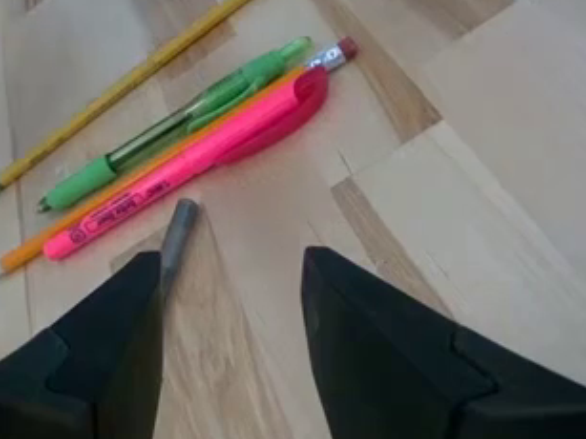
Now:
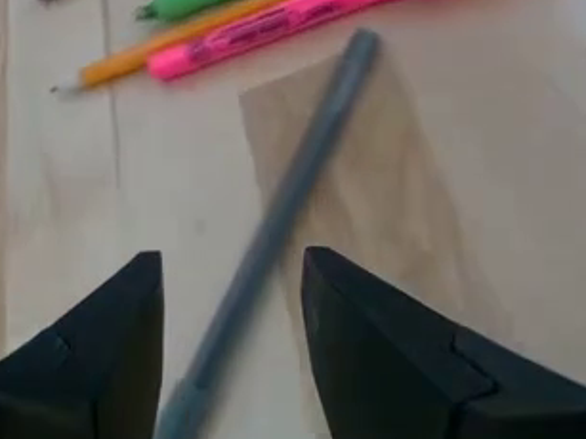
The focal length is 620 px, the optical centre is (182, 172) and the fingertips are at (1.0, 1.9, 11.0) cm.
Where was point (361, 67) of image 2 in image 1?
[185, 228]
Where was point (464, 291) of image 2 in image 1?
[259, 396]
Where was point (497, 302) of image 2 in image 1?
[279, 407]
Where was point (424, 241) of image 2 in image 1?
[231, 357]
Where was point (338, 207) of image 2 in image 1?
[175, 339]
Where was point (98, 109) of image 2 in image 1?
[17, 289]
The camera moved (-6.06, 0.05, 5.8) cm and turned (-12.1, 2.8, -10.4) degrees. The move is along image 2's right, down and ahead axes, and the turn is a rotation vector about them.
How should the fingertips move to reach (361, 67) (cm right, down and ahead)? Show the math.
Match in image 1: (185, 228)
Lens distortion: small
Without the rotation = (185, 228) rotated by (12.1, -2.8, 10.4) degrees = (156, 94)
Parallax in x = 156 - 361 = -205 px
Pixels from centre = 156 - 182 = -26 px
Depth = (focal length × move right - pixels from centre × move ahead) / parallax = (620 × (-6.06) - (-26) × 5.8) / (-205) = (-3757.2 - (-150.8)) / (-205) = -3606.4 / (-205) = 17.6 cm
Right of the camera = (x - centre x) × depth / focal length = (361 - 182) × 17.6 / 620 = 5.1 cm
Down from the camera = (y - centre y) × depth / focal length = (67 - 172) × 17.6 / 620 = -3.0 cm
From the fingertips = (right, down, depth) - fingertips = (5.1, -3.0, 17.6) - (1.0, 1.9, 11.0) = (4.1, -4.9, 6.6) cm
Between the fingers? no
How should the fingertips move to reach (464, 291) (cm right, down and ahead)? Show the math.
Match in image 1: (259, 396)
Lens distortion: small
Without the rotation = (259, 396) rotated by (12.1, -2.8, 10.4) degrees = (197, 263)
Parallax in x = 197 - 464 = -267 px
Pixels from centre = 197 - 182 = 15 px
Depth = (focal length × move right - pixels from centre × move ahead) / parallax = (620 × (-6.06) - 15 × 5.8) / (-267) = (-3757.2 - 87) / (-267) = -3844.2 / (-267) = 14.4 cm
Right of the camera = (x - centre x) × depth / focal length = (464 - 182) × 14.4 / 620 = 6.5 cm
Down from the camera = (y - centre y) × depth / focal length = (291 - 172) × 14.4 / 620 = 2.8 cm
From the fingertips = (right, down, depth) - fingertips = (6.5, 2.8, 14.4) - (1.0, 1.9, 11.0) = (5.5, 0.9, 3.4) cm
Between the fingers? no
